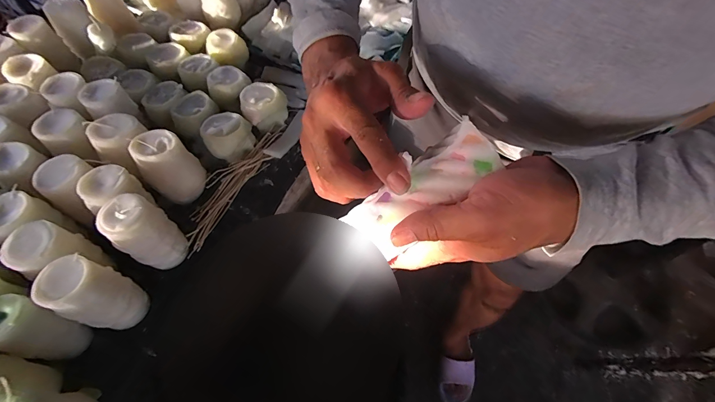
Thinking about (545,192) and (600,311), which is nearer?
(545,192)

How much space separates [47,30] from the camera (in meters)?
0.579

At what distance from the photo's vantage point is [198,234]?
0.486m

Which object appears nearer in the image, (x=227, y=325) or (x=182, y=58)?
(x=227, y=325)

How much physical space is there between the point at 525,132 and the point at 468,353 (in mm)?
904

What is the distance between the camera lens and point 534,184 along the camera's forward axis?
0.635ft

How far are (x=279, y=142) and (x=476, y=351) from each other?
0.878m

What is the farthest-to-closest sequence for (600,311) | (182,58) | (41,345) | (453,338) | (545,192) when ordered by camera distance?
1. (600,311)
2. (453,338)
3. (182,58)
4. (41,345)
5. (545,192)

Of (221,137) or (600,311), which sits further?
(600,311)

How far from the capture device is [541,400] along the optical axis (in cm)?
95.4

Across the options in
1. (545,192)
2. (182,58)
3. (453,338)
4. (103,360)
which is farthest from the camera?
(453,338)

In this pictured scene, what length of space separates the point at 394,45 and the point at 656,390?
126.1 centimetres

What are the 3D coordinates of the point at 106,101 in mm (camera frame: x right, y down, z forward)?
(-381, -151, 497)

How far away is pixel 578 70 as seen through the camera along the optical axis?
8.68 inches

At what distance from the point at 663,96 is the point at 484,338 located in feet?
3.215

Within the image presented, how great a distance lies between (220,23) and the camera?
712 millimetres

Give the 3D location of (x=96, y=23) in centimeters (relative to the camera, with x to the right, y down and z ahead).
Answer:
(-46.5, -31.6, 58.4)

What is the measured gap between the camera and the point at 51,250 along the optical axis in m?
0.363

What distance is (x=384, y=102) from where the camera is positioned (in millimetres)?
270

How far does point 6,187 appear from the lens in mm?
417

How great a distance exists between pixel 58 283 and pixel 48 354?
100 millimetres

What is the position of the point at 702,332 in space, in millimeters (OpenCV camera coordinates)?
(1080, 412, 1024)

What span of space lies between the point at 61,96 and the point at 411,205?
0.571m
